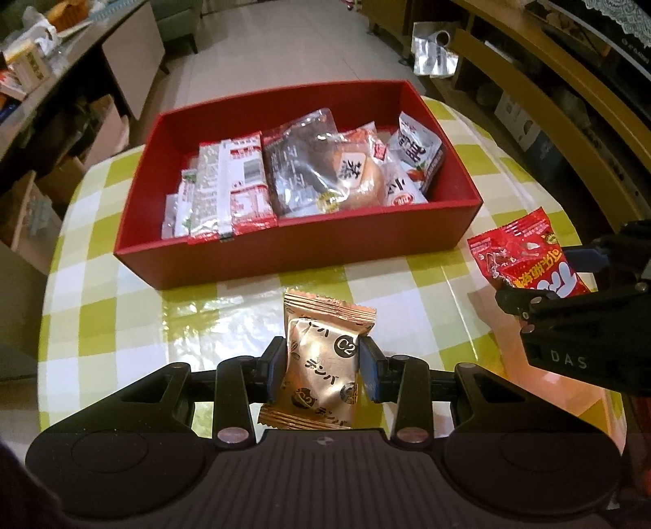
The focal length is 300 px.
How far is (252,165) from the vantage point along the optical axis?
0.227m

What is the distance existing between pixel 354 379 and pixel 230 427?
9.0 centimetres

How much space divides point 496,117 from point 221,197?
0.714 meters

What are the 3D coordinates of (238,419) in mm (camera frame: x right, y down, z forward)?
(-21, 35, 66)

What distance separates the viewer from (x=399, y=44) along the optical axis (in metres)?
1.007

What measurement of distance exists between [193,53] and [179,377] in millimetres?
1578

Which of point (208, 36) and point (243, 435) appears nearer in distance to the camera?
point (243, 435)

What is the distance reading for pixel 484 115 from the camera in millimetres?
590

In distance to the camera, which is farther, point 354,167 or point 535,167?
point 535,167

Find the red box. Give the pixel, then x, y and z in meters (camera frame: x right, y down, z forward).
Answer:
(301, 240), at (-0.017, -0.025, 0.215)

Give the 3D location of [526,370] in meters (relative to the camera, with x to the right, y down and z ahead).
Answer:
(0.173, 0.081, 0.212)

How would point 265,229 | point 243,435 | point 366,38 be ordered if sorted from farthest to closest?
point 366,38
point 265,229
point 243,435

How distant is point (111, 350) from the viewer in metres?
0.224

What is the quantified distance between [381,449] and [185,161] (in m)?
0.359

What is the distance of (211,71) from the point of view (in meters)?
0.937

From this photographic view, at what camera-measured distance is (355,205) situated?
23.4 centimetres

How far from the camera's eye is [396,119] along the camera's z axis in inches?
12.87

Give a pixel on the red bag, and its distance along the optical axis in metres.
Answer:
[525,256], 0.173 metres

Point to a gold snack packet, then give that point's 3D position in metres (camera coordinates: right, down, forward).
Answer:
(323, 358), at (-0.001, 0.041, 0.147)

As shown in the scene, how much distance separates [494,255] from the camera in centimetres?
18.2
